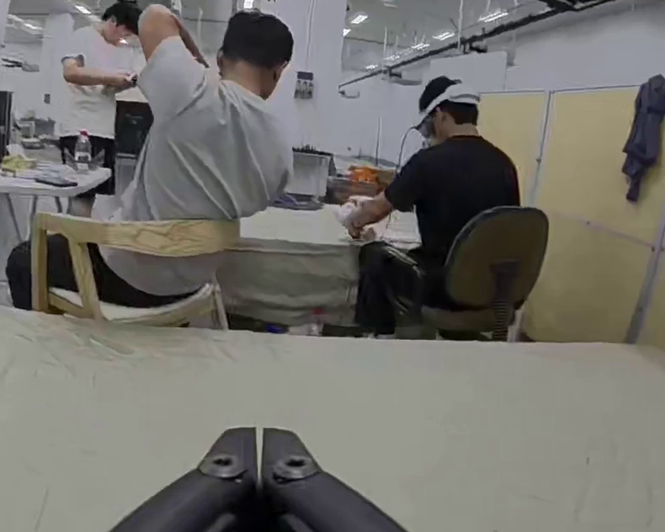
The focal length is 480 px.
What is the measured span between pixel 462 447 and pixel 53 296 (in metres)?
1.107

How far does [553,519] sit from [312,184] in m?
6.176

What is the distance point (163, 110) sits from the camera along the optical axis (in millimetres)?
1019

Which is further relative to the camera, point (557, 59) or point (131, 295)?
point (557, 59)

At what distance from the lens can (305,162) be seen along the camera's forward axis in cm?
636.5

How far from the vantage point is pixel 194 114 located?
103.2 cm

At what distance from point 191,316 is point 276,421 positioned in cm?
71.2

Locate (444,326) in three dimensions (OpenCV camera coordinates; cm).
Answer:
(40.8, 22.1, 172.1)

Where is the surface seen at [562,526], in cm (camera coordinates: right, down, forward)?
(33.3, 36.8, 57.4)

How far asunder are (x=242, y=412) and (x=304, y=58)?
6.264m

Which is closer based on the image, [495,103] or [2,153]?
[495,103]

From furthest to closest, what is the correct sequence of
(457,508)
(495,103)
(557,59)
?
(557,59) > (495,103) > (457,508)

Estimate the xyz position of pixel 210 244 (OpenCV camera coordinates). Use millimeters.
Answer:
(-306, -52, 1169)

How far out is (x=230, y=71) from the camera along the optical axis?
3.803ft

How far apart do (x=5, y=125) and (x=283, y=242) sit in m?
5.998

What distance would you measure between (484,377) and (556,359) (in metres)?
0.277

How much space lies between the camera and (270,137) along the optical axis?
116.7cm

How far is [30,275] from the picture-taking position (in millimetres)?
1192

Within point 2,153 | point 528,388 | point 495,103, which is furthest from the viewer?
point 2,153

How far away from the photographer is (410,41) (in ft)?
25.425

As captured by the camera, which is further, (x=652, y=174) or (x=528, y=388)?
(x=652, y=174)

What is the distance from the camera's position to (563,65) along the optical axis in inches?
313.61

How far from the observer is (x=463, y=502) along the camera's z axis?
62.3cm
